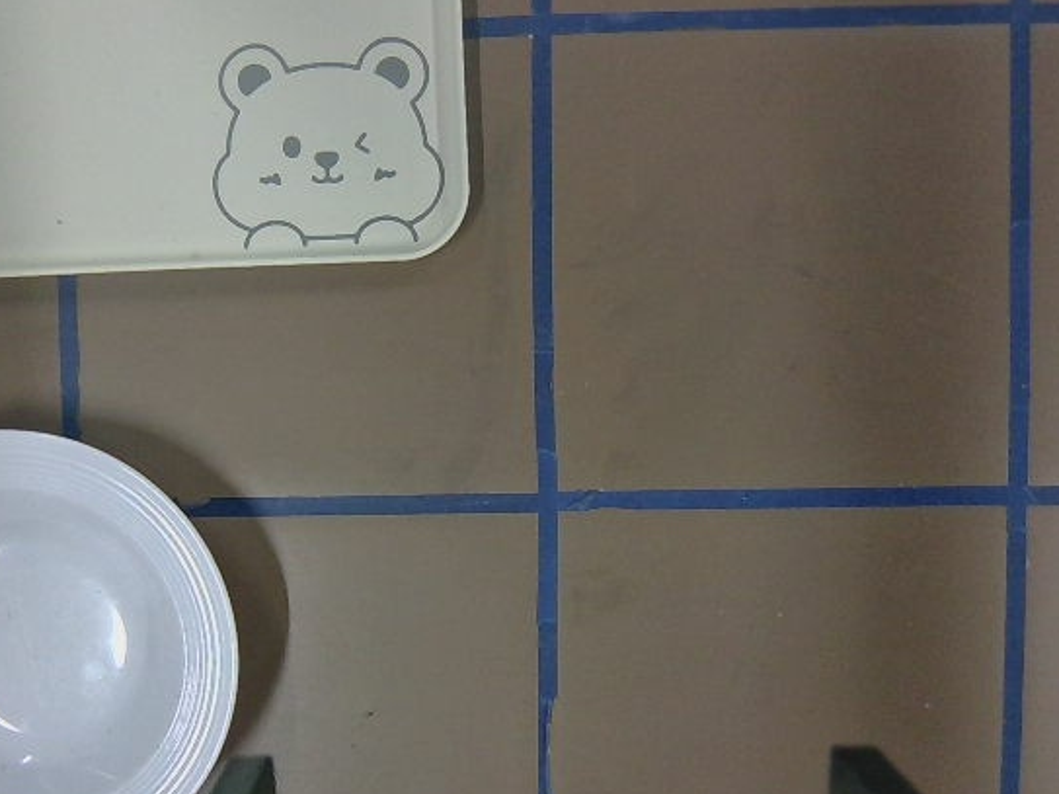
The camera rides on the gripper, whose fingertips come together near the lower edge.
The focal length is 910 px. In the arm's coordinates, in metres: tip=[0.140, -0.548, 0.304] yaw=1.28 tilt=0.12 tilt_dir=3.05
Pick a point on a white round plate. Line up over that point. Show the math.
White round plate: pixel (43, 640)
Going straight down, the gripper lands at: (521, 563)
Offset right in the image ≈ -0.248 m
Offset up in the image ≈ -0.035 m
Image right, in the arm's axes = (cos(yaw), sin(yaw)) = (cos(1.28), sin(1.28)) = (0.287, 0.958)
Image up, in the arm's axes = (-sin(yaw), cos(yaw)) = (-0.958, 0.287)
Move = offset right × image right + offset up × image up = -0.248 × (0.287, 0.958) + (-0.035) × (-0.958, 0.287) = (-0.038, -0.248) m
Target = tip + move = (0.140, -0.548) + (-0.038, -0.248) = (0.102, -0.796) m
Length of the move = √((-0.038)² + (-0.248)²) = 0.251 m
Lined up before moving (within 0.02 m)? 0.251 ≥ 0.02, so no
